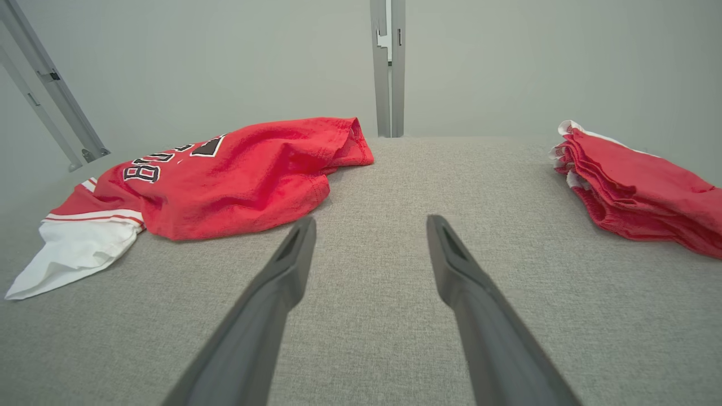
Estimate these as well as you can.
Question: How far is the point at (370, 192) located from the point at (184, 308), in cm?
Answer: They're about 22.1 centimetres apart.

Question: If I'm looking through this camera, how far away is the point at (184, 308), in cm?
Answer: I'd estimate 23.9 centimetres.

Question: In this image, which is closer: the point at (370, 192) or the point at (356, 245)?
Answer: Should be the point at (356, 245).

Question: Depth to the point at (493, 329), please. In cm, please.
Answer: 6.5 centimetres from the camera.

Question: Farther one, the point at (479, 210) or the point at (584, 388)?
Answer: the point at (479, 210)

Question: the depth at the point at (262, 341), in cm?
Answer: 6.4 centimetres or so.

